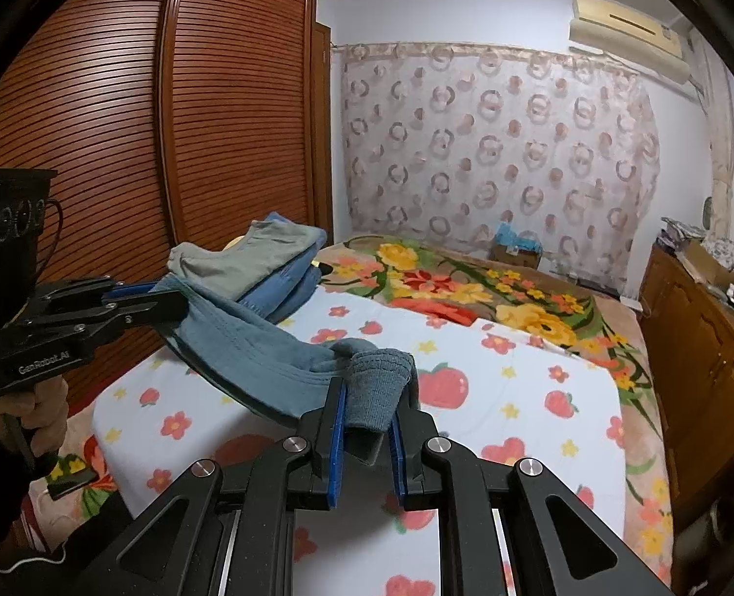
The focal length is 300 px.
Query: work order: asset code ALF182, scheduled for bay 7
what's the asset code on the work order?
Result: ALF182
Query: Please compare the pants seen at 251,349 and the spot at pixel 252,201 and say which is nearer to the camera.
Result: Going with the pants seen at 251,349.
Query: how far away is the spot at pixel 135,499 from the camera in this shot
Result: Maybe 20.6 cm.
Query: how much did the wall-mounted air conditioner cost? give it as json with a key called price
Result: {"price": "can't tell from the photo"}
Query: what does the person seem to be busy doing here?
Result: folding laundry
Query: Could you tell me how far apart the spot at pixel 135,499 and the pants seen at 251,349 really are?
Result: ~26.8 cm
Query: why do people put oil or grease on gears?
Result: it cuts down friction and wear so the gears run smoothly and last longer.
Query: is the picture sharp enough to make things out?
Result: yes, it's fairly clear overall, though fine details look a bit soft.
